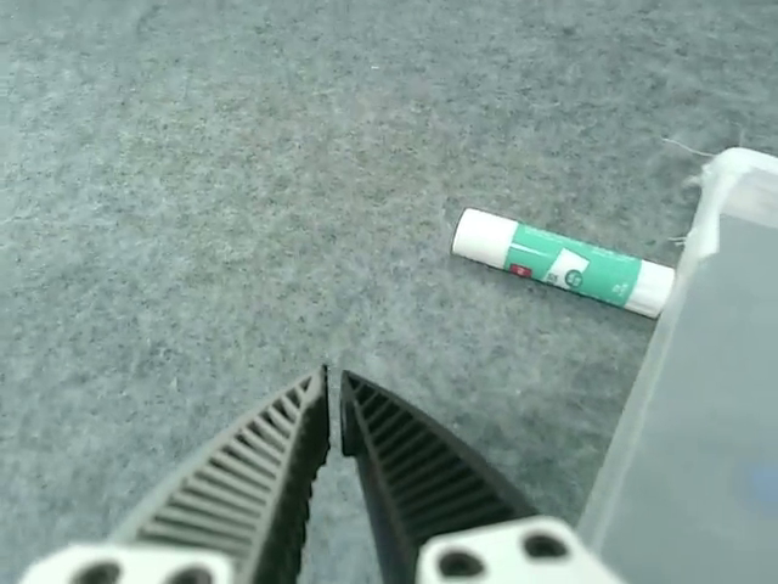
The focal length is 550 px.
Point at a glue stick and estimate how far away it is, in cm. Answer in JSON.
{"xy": [636, 285], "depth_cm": 20.3}
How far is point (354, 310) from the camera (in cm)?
21.8
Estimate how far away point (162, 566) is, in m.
0.068
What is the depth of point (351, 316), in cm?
21.7
